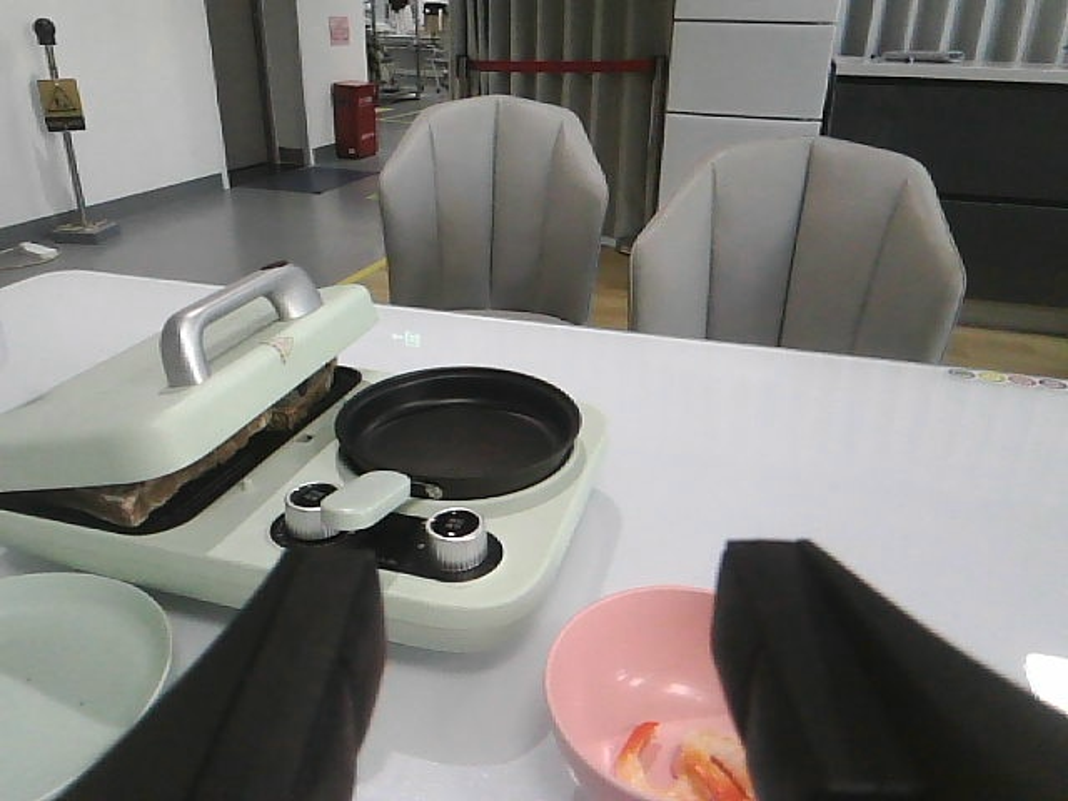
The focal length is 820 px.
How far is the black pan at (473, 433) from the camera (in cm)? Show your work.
Real size ~ 15.6 cm
Opposite edges: (336, 433), (576, 433)
Size in the image = 576 - 336 = 240 px
Depth = focal length * real size / size in the image = 820 * 15.6 / 240 = 53.3 cm
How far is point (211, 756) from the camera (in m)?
0.068
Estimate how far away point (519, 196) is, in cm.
179.9
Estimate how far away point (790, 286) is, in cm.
131.7
